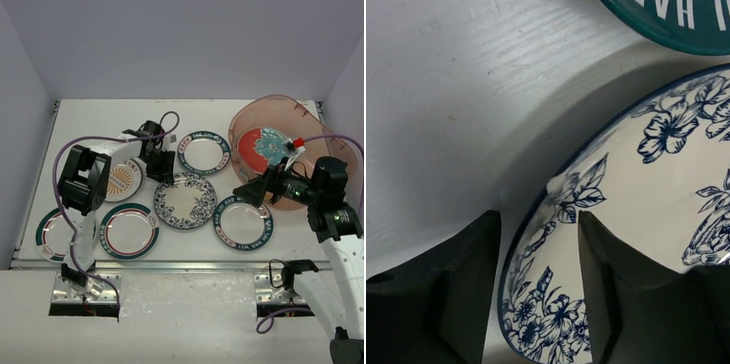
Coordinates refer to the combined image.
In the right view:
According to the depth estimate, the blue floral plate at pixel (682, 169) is 17.5 centimeters from the camera.
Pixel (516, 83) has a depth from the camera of 11.9 centimeters.
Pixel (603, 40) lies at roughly 12.3 centimeters from the camera.
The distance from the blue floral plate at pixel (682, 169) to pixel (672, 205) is 2.5 centimeters.
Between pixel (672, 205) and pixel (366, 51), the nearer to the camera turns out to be pixel (366, 51).
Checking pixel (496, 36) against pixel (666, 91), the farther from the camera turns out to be pixel (666, 91).
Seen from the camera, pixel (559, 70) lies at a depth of 12.2 centimeters.
